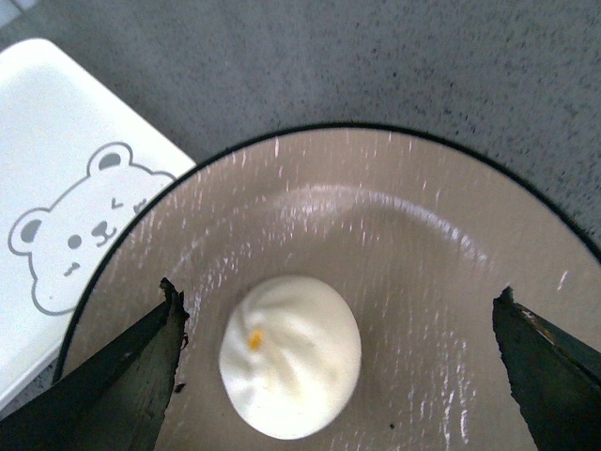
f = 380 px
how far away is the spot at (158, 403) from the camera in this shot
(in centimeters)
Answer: Around 8.6 centimetres
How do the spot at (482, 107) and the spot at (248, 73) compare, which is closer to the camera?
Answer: The spot at (482, 107)
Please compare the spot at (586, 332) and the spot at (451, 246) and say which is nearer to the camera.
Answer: The spot at (586, 332)
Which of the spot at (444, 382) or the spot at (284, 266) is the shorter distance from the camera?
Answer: The spot at (444, 382)
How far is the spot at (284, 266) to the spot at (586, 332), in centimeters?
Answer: Around 11.8 centimetres
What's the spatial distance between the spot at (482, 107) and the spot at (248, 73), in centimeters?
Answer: Around 16.1 centimetres
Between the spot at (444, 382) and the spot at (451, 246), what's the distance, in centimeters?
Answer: Around 5.4 centimetres
